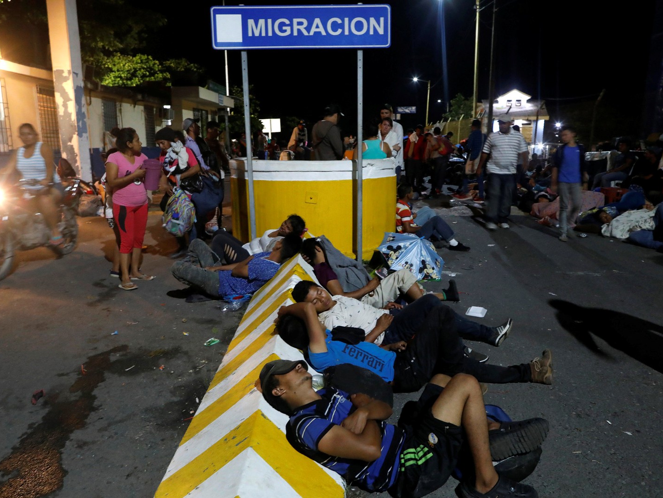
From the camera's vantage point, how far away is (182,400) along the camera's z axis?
12.3 ft

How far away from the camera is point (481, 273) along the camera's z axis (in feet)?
22.8

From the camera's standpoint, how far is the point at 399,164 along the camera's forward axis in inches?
441

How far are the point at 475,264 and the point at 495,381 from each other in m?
3.76

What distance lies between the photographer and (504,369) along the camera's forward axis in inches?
151

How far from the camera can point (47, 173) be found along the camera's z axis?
7.01 metres

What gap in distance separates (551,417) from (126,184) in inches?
200

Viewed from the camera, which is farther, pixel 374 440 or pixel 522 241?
pixel 522 241

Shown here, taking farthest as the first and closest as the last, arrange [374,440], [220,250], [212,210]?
[212,210]
[220,250]
[374,440]

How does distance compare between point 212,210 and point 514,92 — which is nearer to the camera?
point 212,210

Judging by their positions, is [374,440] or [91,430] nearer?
[374,440]

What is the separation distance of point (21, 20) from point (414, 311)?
19.8 m

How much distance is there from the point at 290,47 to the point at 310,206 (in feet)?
6.59

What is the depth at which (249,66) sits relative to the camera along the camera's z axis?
43763mm

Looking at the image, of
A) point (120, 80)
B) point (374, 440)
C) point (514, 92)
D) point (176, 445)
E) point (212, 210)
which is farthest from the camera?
point (514, 92)

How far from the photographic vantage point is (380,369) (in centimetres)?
363

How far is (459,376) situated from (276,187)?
4.53 meters

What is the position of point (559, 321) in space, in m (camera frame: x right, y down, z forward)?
(2.32, 0.74, 5.11)

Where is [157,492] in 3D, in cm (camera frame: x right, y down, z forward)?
(-87, 122, 252)

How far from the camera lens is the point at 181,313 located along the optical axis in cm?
553

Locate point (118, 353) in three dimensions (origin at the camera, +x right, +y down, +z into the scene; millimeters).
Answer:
(-1920, 941, 4527)

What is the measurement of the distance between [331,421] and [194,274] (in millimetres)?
3362

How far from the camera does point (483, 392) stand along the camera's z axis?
3.65 m
